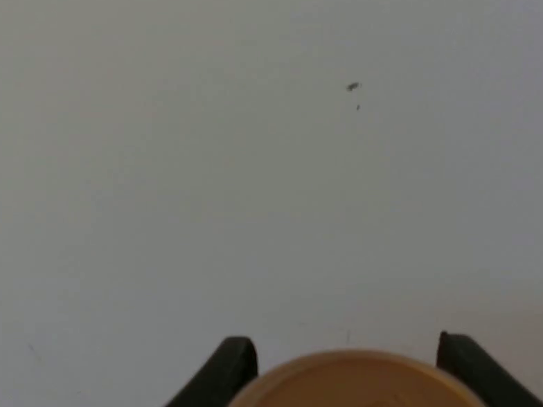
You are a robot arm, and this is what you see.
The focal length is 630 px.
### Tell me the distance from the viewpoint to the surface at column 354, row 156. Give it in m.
0.242m.

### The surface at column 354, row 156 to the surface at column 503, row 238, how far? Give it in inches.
2.6in.

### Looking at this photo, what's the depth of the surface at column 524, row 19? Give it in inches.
7.9in.

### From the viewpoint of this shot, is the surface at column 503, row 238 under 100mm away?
No.

